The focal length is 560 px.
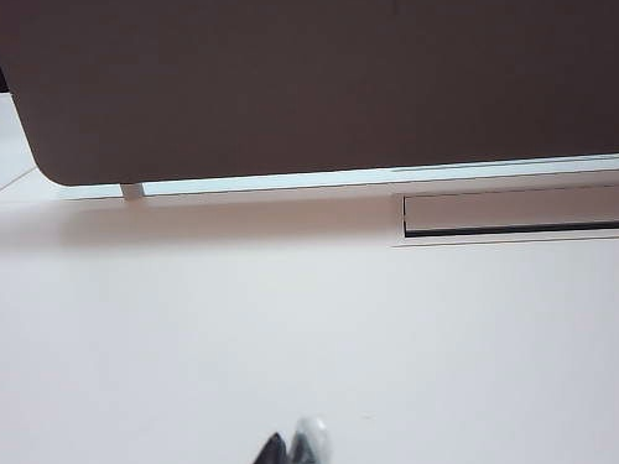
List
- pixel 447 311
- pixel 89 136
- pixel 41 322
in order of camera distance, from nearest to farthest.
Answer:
pixel 447 311, pixel 41 322, pixel 89 136

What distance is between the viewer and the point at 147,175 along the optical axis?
0.654 meters

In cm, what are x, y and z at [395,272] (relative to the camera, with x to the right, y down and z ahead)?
(7.0, 3.3, 45.7)

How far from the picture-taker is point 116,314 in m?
0.453

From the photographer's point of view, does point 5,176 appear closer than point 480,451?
No

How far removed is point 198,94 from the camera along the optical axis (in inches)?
23.54

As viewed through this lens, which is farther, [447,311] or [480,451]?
[447,311]

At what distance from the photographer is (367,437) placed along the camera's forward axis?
12.15 inches

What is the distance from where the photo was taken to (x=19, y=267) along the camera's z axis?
21.62 inches

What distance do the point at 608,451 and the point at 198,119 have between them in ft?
1.596

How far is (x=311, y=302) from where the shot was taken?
43.3cm

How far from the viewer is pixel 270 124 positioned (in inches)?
23.73

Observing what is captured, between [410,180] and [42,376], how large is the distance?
0.408 meters

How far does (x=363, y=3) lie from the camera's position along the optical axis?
0.532 meters

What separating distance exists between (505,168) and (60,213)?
0.510m

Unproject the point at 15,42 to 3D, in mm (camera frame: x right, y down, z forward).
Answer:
(-301, -195, 597)

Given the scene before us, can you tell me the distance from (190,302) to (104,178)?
0.276 meters

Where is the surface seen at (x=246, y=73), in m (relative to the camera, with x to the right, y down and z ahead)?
(-0.064, -0.163, 0.580)

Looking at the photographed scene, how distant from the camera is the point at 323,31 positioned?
0.549 meters

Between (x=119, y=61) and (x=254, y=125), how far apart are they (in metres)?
0.150

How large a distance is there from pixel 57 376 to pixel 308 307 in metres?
0.176

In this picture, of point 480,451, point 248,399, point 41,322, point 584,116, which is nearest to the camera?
point 480,451

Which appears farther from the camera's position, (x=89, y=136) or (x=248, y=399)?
(x=89, y=136)
